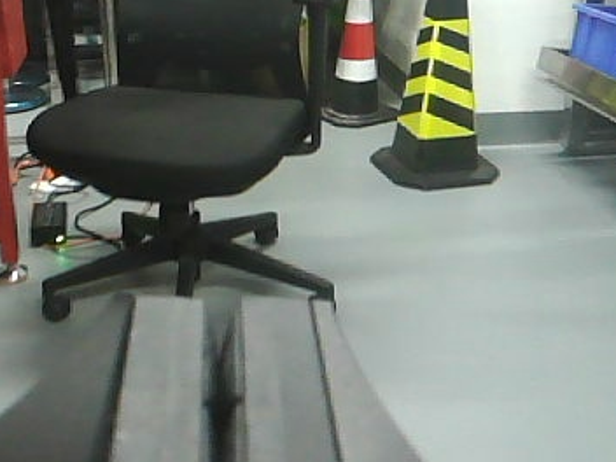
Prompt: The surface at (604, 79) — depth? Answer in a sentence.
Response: The camera sees the surface at (604, 79) at a depth of 2.31 meters.

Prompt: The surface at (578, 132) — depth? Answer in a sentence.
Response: The camera sees the surface at (578, 132) at a depth of 2.76 meters.

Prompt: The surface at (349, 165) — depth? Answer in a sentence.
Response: The camera sees the surface at (349, 165) at a depth of 2.67 meters.

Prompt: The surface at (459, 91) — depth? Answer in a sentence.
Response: The camera sees the surface at (459, 91) at a depth of 2.49 meters.

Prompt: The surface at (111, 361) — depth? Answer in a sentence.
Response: The camera sees the surface at (111, 361) at a depth of 0.10 meters.

